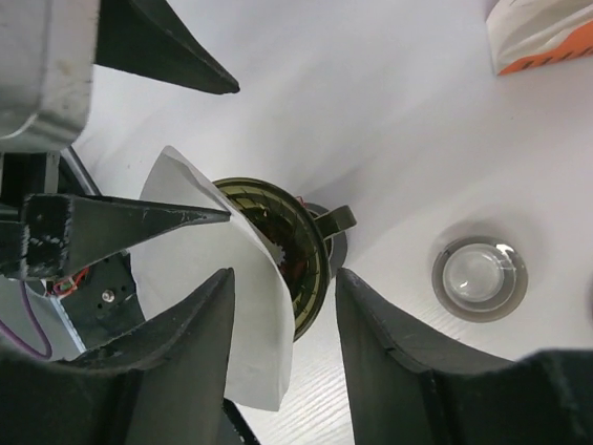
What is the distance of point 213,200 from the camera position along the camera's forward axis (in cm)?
20.5

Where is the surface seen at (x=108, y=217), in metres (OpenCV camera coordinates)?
(-0.063, -0.002, 0.135)

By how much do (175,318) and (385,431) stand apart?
52mm

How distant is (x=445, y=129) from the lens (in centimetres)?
40.9

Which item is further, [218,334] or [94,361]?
[218,334]

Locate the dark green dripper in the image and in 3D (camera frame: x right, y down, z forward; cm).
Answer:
(298, 237), at (0.1, 0.9, 24.0)

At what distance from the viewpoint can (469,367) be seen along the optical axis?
2.31 inches

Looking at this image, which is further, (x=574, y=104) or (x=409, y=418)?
(x=574, y=104)

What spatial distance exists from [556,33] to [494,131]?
9.5 cm

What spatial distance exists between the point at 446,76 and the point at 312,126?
141mm

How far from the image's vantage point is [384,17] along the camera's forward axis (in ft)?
1.38

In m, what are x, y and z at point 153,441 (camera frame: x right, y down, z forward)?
(-0.022, 0.034, 0.063)

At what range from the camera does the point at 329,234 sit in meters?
0.24

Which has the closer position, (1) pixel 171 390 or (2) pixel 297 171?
(1) pixel 171 390

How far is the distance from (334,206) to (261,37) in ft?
0.66

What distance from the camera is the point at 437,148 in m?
0.41

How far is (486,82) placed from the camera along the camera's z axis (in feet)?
1.32

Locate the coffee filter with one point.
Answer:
(255, 326)

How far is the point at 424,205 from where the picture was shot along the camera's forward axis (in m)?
0.41
